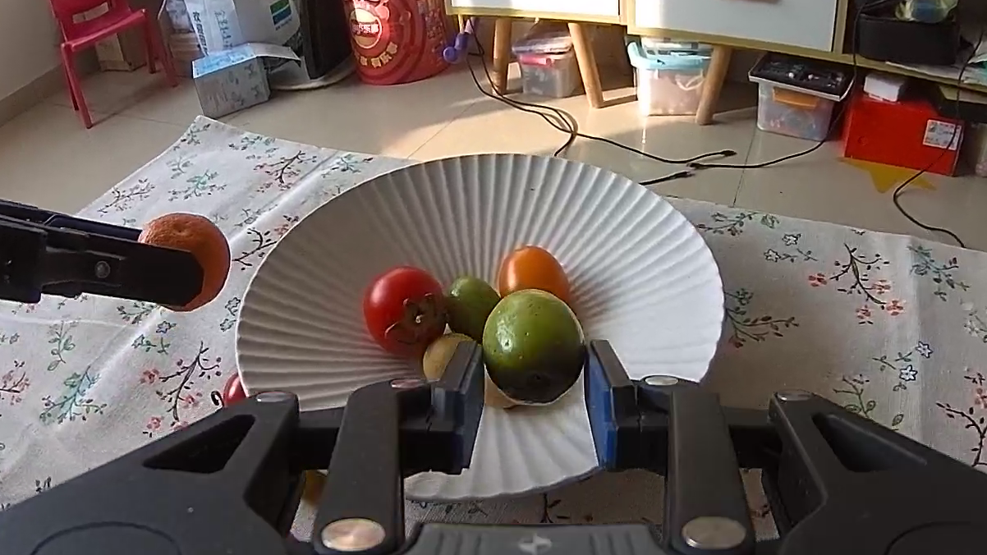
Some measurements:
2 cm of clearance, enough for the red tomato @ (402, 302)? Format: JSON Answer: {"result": false}
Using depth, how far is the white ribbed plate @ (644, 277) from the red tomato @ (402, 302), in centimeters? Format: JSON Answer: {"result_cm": 10.6}
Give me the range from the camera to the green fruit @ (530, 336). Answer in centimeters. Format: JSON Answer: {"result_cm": 14.1}
